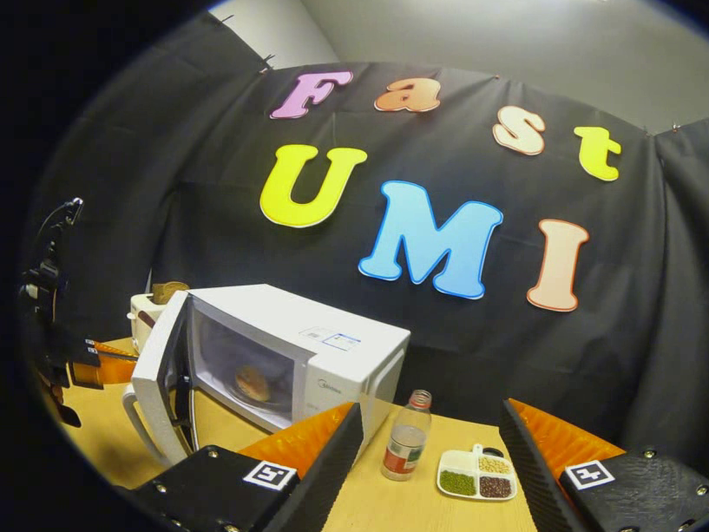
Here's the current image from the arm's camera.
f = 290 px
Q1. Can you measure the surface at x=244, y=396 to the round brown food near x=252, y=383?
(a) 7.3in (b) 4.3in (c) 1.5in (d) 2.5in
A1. (c)

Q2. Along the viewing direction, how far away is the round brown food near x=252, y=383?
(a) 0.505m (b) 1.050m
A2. (a)

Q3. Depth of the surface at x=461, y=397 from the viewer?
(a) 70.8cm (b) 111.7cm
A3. (a)

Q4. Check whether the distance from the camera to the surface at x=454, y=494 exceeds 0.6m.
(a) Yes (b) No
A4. (b)

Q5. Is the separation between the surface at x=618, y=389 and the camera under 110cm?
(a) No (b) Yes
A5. (b)

